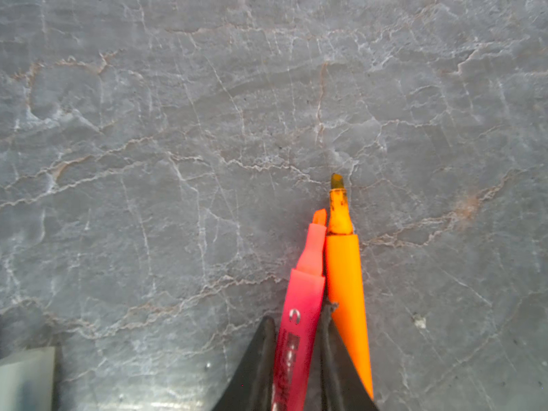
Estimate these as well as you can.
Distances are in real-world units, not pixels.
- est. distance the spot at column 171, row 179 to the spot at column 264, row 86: 2.4 inches
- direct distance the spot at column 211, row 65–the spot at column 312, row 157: 2.7 inches
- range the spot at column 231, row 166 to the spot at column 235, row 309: 2.4 inches
